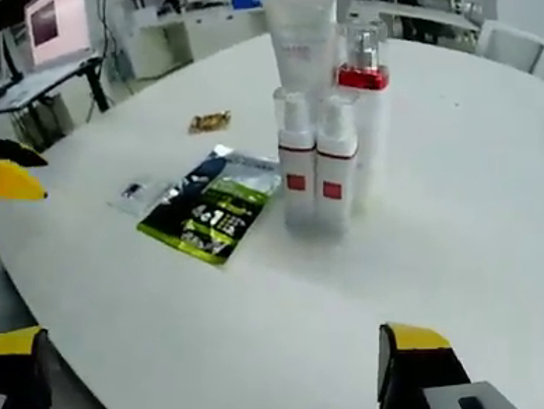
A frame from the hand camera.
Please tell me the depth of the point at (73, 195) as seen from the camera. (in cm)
34.6
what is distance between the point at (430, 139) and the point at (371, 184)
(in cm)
18.6
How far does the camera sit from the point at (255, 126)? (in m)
0.429
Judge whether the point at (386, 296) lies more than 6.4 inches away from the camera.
Yes
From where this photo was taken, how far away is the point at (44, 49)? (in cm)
59.6
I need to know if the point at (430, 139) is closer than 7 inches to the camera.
No
